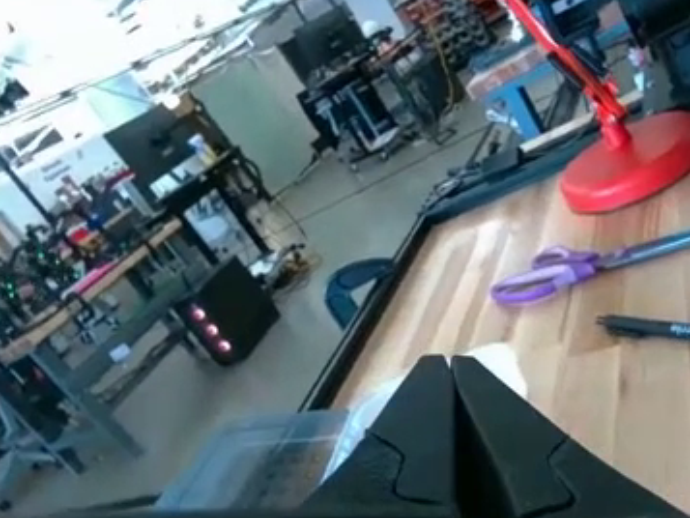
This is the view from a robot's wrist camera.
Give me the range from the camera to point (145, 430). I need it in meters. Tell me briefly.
The camera sees point (145, 430) at a depth of 3.592 m.

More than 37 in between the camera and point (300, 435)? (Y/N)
N

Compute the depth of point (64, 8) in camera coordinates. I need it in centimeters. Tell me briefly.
In camera coordinates, point (64, 8) has a depth of 484.3 cm.

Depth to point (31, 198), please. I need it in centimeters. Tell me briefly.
Measured from the camera, point (31, 198) is 416.9 cm away.

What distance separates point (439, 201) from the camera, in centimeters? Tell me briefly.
In camera coordinates, point (439, 201) has a depth of 87.6 cm.

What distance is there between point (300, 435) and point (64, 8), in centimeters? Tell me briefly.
The 3D distance between point (300, 435) and point (64, 8) comes to 518.1 cm.

